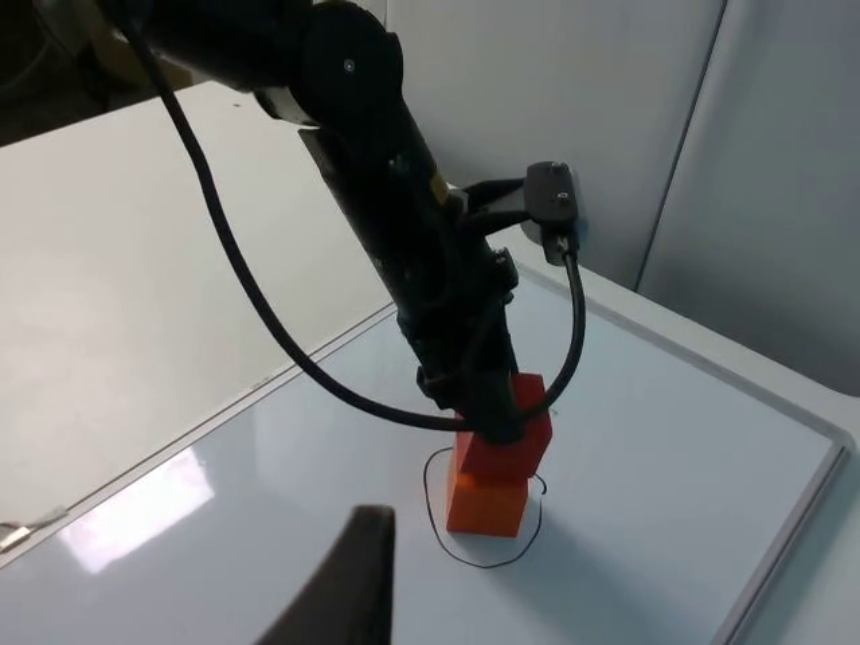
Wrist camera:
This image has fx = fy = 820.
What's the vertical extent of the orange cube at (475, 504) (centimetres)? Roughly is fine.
6 centimetres
